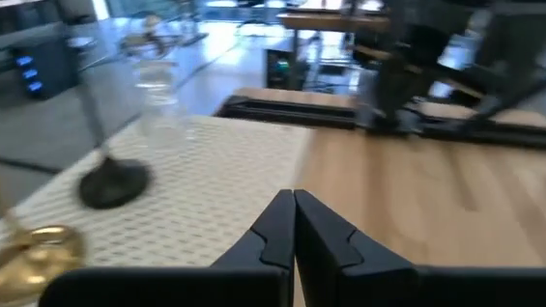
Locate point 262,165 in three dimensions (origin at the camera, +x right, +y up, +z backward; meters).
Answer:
(-0.011, -0.013, -0.329)

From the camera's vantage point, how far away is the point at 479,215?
48.8 cm

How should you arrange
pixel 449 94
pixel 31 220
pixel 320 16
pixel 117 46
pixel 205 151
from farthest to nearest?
pixel 117 46 → pixel 320 16 → pixel 449 94 → pixel 205 151 → pixel 31 220

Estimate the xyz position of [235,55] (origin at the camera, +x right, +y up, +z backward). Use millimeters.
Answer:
(-490, 1268, -4024)

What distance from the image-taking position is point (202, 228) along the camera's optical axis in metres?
0.261

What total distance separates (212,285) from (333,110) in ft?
2.483

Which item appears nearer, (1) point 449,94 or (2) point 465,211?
(1) point 449,94

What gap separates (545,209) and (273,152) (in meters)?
0.464

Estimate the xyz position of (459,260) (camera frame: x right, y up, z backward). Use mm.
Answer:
(248, -142, -419)

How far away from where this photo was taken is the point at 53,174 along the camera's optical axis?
6.586 ft

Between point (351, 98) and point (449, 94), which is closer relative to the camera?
point (449, 94)

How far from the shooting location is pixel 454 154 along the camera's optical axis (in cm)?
62.8

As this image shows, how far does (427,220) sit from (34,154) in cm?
261.9

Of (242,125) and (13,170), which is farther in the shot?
(13,170)

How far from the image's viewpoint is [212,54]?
156.79 inches

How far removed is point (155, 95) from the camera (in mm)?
338

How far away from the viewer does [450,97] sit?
0.398 meters

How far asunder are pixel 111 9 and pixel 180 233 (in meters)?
5.659

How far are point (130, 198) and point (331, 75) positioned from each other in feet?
8.741

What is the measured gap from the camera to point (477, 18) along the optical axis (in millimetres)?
363

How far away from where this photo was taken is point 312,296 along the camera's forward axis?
80mm

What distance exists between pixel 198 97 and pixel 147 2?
266.7cm

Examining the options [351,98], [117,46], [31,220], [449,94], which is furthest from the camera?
[117,46]
